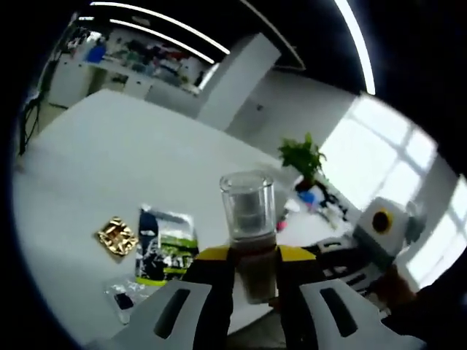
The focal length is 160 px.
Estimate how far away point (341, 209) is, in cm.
123.4
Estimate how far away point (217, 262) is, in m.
0.081
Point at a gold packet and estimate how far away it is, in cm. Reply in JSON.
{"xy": [120, 232], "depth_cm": 17.4}
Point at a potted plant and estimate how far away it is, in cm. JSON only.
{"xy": [303, 156], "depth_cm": 100.9}
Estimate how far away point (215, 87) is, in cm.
223.1
